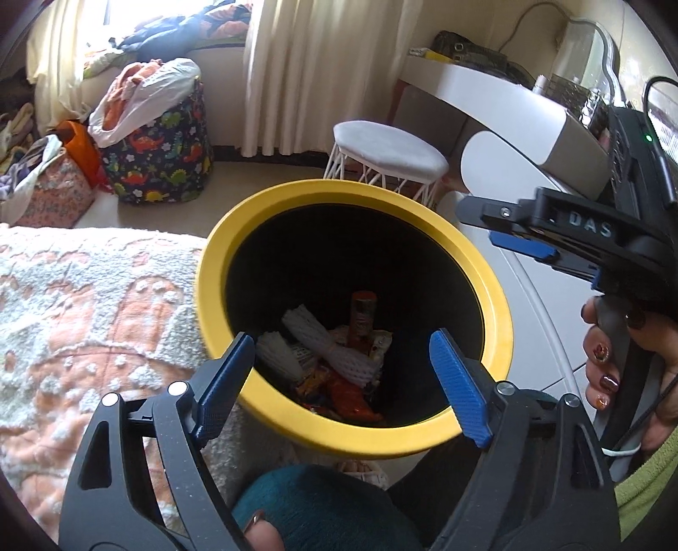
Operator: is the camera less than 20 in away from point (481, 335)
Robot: Yes.
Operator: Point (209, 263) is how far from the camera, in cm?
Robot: Depth: 17.1 cm.
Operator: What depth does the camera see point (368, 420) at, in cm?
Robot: It's about 26.4 cm away.
